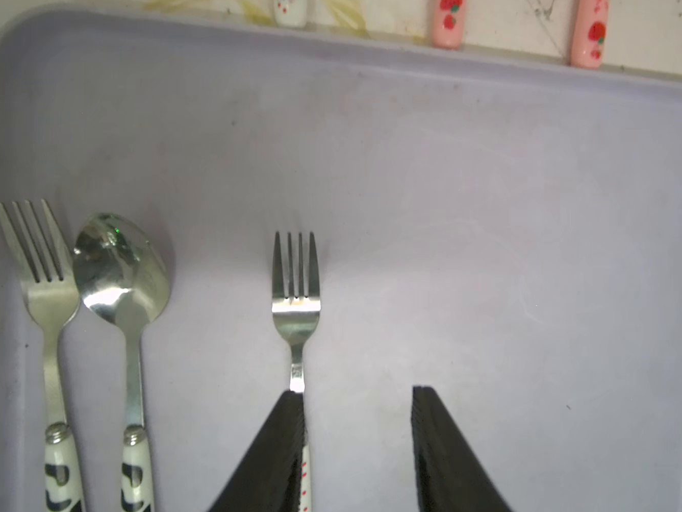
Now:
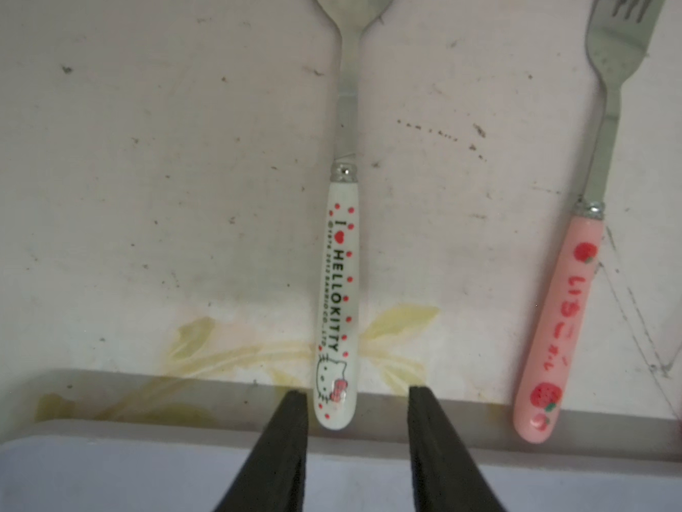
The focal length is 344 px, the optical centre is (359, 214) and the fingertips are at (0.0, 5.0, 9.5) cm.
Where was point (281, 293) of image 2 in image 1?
out of view
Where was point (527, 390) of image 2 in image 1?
[437, 3]
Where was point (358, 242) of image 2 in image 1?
out of view
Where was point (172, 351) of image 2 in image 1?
out of view
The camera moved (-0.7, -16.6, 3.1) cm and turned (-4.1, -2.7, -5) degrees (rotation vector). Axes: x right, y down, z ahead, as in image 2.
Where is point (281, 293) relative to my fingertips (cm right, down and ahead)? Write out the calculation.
In image 1: out of view, so can't triangulate
Depth ≈ 12.4 cm
Right of the camera = (x − centre x) × depth ÷ focal length = (281 − 359) × 12.4 ÷ 344 = -2.8 cm
Down from the camera = (y − centre y) × depth ÷ focal length = (293 − 214) × 12.4 ÷ 344 = 2.8 cm
Offset = (right, down, depth) − fingertips = (-2.8, 2.8, 12.4) − (0.0, 5.0, 9.5) = (-2.8, -2.2, 2.9) cm
Between the fingers? no
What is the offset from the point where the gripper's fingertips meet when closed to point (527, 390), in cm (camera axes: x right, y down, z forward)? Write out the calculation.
In image 1: (437, 3)
Lens distortion: small
Without the rotation = (437, 3) rotated by (4.1, 2.7, 5) degrees = (479, -27)
Disparity in y = -27 − 390 = -417 px
Pixels from centre = -27 − 214 = -241 px
Depth = (focal length × move down − pixels from centre × move ahead) ÷ disparity = (344 × (-16.6) − (-241) × 3.1) ÷ (-417) = (-5710.4 − (-747.1)) ÷ (-417) = -4963.3 ÷ (-417) = 11.9 cm
Right of the camera ≈ 5.8 cm
Down from the camera ≈ 5.7 cm
Offset = (right, down, depth) − fingertips = (5.8, 5.7, 11.9) − (0.0, 5.0, 9.5) = (5.8, 0.7, 2.4) cm
Between the fingers? no
